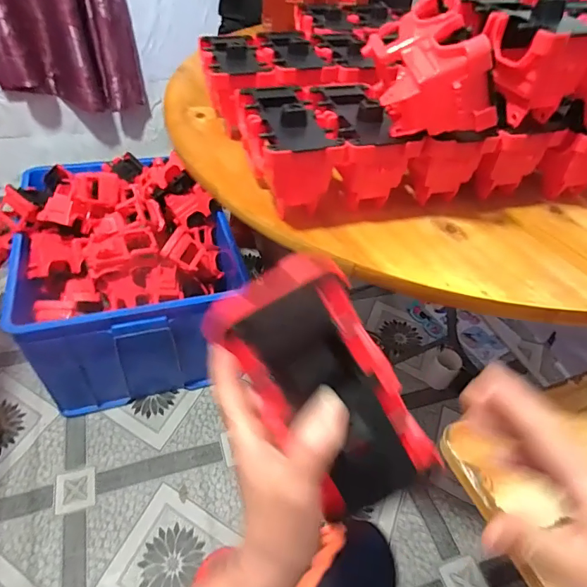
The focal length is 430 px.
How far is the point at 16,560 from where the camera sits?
82.4cm

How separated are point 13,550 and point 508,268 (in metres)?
1.018

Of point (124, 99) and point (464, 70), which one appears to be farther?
point (124, 99)

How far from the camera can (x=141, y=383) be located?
1.040 meters

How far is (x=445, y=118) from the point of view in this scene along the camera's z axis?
38.7cm

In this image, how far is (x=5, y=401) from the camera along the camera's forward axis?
3.395 feet

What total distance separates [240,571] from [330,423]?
107 mm

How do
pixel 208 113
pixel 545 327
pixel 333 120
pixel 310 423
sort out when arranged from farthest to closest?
pixel 545 327 > pixel 208 113 > pixel 333 120 > pixel 310 423

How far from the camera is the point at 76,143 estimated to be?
1.521m

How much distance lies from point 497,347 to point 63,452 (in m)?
1.161

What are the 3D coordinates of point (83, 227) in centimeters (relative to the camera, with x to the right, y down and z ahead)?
(-49.3, -15.4, 99.7)

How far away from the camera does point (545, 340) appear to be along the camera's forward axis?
48.95 inches

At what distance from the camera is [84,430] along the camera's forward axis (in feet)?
3.302

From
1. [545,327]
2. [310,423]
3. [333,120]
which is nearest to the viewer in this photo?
[310,423]

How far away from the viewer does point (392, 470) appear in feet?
0.836

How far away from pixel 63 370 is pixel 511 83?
3.258ft

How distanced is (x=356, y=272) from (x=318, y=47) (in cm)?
36.8

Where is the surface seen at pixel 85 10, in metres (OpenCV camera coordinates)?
(-0.587, -0.797, 1.200)

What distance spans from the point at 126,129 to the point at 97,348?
910 mm

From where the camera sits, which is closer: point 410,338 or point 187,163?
point 187,163

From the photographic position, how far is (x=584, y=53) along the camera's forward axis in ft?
1.283

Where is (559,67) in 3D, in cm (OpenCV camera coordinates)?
(24.2, -20.6, 39.1)

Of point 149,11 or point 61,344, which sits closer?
point 61,344
